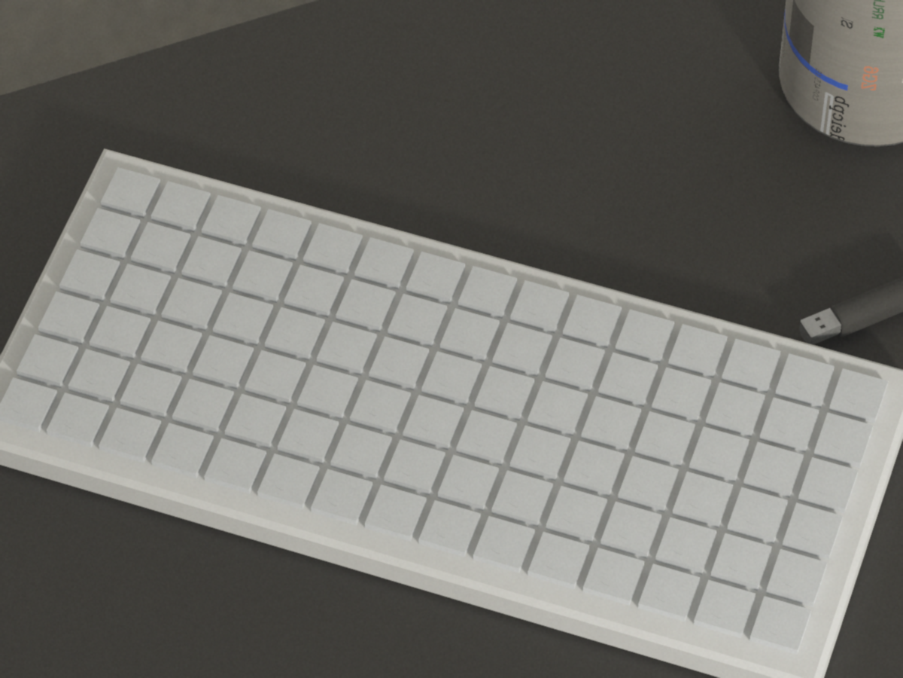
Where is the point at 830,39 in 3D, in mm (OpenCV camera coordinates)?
(132, -104, 1292)

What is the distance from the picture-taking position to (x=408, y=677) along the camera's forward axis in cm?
121.3

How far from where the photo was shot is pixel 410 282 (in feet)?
4.208

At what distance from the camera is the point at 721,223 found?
4.323 feet

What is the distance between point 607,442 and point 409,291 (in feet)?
0.303

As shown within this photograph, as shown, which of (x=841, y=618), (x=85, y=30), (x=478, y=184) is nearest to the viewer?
(x=841, y=618)

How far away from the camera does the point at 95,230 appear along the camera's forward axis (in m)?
1.296

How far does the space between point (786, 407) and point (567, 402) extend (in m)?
0.074

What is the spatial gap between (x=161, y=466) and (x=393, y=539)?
8.3 centimetres

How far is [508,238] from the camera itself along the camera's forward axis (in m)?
1.314

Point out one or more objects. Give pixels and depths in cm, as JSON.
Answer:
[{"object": "keyboard", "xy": [452, 421], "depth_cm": 125.0}]

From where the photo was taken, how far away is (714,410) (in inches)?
49.28

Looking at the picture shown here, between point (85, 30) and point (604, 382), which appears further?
point (85, 30)

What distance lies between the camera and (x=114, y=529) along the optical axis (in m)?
1.246

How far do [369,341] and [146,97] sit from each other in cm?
14.7

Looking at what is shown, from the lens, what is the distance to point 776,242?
4.306 feet

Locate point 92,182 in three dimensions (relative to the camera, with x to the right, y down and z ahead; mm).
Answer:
(-127, -55, 1312)

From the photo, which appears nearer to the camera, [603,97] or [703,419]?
[703,419]
